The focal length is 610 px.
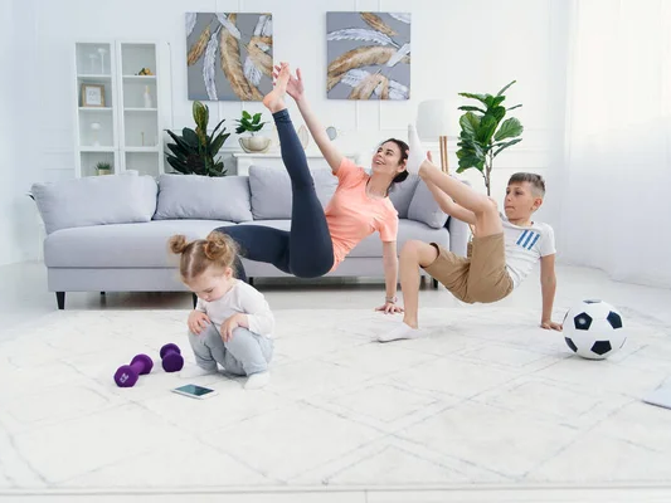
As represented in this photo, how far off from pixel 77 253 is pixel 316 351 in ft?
5.57

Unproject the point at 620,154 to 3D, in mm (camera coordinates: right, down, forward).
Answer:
(2128, -730, 4494)

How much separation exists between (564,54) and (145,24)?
160 inches

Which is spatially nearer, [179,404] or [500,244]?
[179,404]

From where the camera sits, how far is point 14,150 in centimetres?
586

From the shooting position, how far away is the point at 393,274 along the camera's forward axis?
2900 mm

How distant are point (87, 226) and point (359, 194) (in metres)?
1.82

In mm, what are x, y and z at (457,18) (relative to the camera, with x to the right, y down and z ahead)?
(1201, -2296, 5937)

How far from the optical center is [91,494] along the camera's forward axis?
121 cm

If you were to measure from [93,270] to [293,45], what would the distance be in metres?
3.51

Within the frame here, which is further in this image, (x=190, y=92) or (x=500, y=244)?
(x=190, y=92)

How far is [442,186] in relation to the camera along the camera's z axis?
2298mm

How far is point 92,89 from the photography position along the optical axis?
5.78 meters

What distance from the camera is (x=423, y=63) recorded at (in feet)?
19.7

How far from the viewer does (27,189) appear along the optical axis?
604 cm

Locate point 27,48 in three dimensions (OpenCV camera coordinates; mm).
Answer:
(-3008, -1984, 5965)

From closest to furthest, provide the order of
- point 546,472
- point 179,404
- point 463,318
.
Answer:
point 546,472, point 179,404, point 463,318

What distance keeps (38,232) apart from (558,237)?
5.08 m

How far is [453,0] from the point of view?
594cm

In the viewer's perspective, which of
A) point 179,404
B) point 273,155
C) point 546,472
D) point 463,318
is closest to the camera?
point 546,472

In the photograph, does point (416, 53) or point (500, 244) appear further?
point (416, 53)

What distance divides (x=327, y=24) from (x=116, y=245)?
3.59m

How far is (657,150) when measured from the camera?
3978 millimetres
